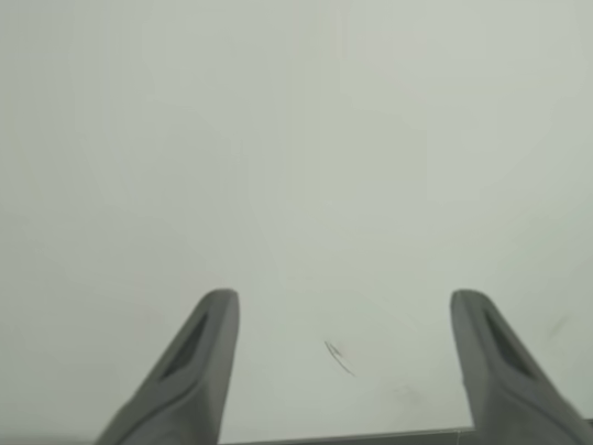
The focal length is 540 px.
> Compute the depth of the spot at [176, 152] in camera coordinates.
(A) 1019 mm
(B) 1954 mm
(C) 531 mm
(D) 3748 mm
(C)
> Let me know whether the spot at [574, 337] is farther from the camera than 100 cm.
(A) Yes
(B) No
(B)
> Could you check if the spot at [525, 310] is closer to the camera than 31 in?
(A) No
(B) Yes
(B)
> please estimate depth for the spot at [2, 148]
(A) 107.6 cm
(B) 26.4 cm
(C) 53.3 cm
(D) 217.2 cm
(C)
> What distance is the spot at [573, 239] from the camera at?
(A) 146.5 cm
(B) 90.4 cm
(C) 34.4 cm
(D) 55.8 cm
(D)
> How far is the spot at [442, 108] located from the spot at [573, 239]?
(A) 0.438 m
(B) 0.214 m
(B)
